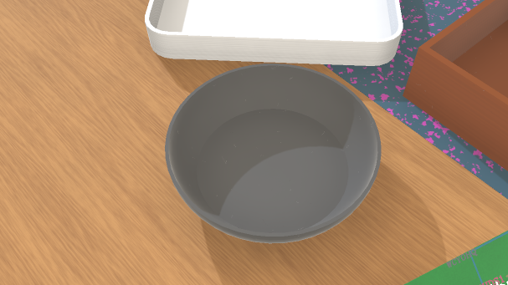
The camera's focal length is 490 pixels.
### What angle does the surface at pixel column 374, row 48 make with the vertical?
0 degrees.

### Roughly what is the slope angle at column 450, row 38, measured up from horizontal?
90 degrees.

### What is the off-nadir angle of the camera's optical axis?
37 degrees.

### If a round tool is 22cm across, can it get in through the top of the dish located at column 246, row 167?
No.

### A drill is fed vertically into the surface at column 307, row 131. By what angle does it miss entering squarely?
0 degrees.

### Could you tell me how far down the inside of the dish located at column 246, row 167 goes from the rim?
3cm.

